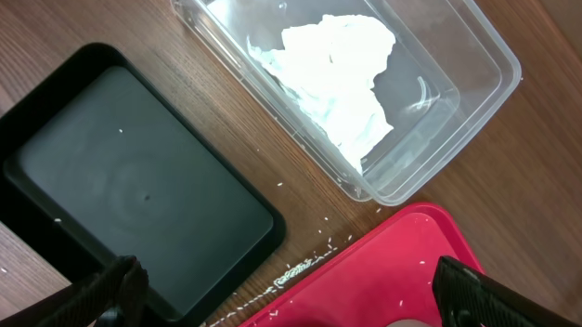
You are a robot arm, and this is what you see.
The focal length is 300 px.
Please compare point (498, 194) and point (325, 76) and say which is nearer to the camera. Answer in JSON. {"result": "point (325, 76)"}
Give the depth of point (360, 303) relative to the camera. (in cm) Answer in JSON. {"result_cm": 36.2}
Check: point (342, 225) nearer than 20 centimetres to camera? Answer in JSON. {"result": false}
